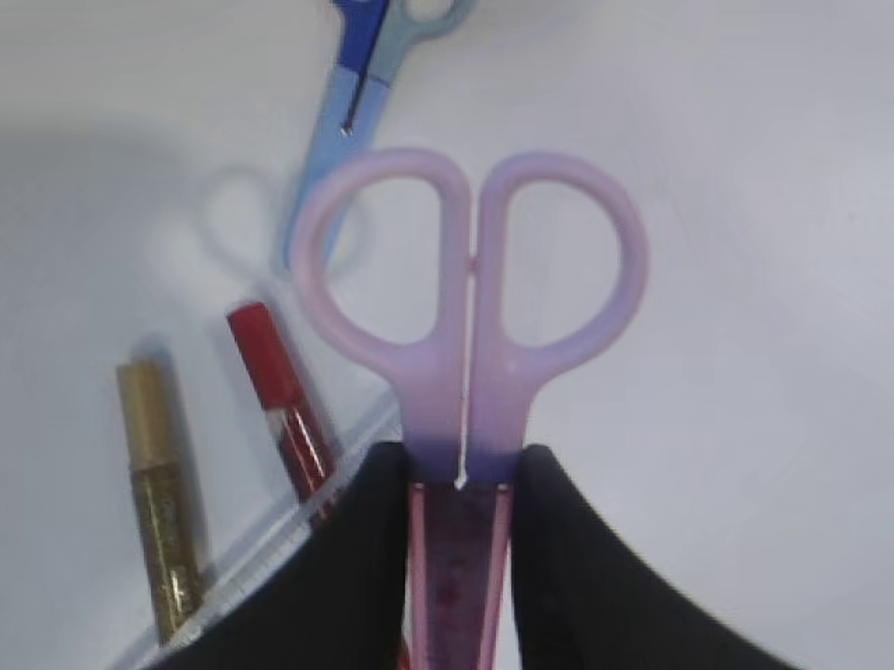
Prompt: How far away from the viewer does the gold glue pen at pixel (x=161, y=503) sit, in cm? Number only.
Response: 21.1

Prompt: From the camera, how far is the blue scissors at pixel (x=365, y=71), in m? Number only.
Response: 0.234

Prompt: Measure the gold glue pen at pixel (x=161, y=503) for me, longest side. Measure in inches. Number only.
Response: 3.2

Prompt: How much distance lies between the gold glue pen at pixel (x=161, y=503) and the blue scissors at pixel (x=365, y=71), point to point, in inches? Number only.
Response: 6.0

